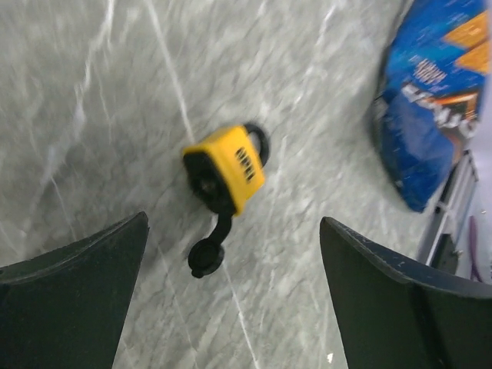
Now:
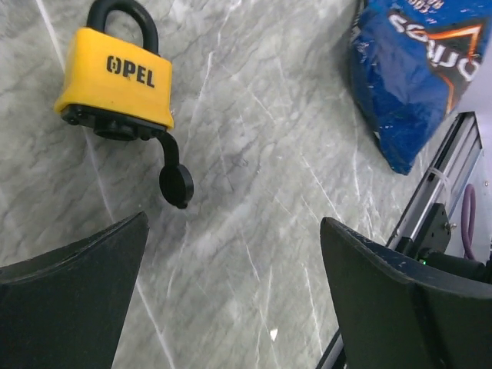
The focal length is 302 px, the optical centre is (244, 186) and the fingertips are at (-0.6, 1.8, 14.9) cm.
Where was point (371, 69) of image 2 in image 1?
[396, 138]
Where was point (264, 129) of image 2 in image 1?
[319, 190]
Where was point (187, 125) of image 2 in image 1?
[271, 195]
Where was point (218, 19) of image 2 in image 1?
[288, 111]
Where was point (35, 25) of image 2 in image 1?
[183, 138]
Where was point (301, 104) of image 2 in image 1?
[343, 166]
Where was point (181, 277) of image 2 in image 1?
[269, 314]
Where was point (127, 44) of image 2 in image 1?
[252, 149]
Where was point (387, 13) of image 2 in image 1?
[400, 85]
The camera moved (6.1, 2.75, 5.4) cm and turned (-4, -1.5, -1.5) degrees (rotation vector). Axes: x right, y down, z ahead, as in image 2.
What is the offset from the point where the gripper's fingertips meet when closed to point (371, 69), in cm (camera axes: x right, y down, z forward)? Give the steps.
Match in image 1: (396, 138)
Lens distortion: small
Without the rotation = (396, 138) rotated by (4, 1.5, 1.5) degrees = (410, 120)
Parallax in y = 120 - 69 = 51 px
Pixels from centre = 120 - 186 = -66 px
Depth = (focal length × move down - pixels from centre × move ahead) / parallax = (302 × 2.75 - (-66) × 5.4) / 51 = (830.5 - (-356.4)) / 51 = 1186.9 / 51 = 23.3 cm
Right of the camera = (x - centre x) × depth / focal length = (371 - 244) × 23.3 / 302 = 9.8 cm
Down from the camera = (y - centre y) × depth / focal length = (69 - 186) × 23.3 / 302 = -9.0 cm
Offset = (right, down, depth) - fingertips = (9.8, -9.0, 23.3) - (-0.6, 1.8, 14.9) = (10.4, -10.8, 8.4) cm
Between the fingers? no
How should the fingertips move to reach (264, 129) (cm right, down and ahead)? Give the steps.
Match in image 1: (319, 190)
Lens distortion: small
Without the rotation = (319, 190) rotated by (4, 1.5, 1.5) degrees = (328, 171)
Parallax in x = 328 - 264 = 64 px
Pixels from centre = 328 - 244 = 84 px
Depth = (focal length × move right - pixels from centre × move ahead) / parallax = (302 × 6.1 - 84 × 5.4) / 64 = (1842.2 - 453.6) / 64 = 1388.6 / 64 = 21.7 cm
Right of the camera = (x - centre x) × depth / focal length = (264 - 244) × 21.7 / 302 = 1.4 cm
Down from the camera = (y - centre y) × depth / focal length = (129 - 186) × 21.7 / 302 = -4.1 cm
Offset = (right, down, depth) - fingertips = (1.4, -4.1, 21.7) - (-0.6, 1.8, 14.9) = (2.0, -5.9, 6.8) cm
Between the fingers? no
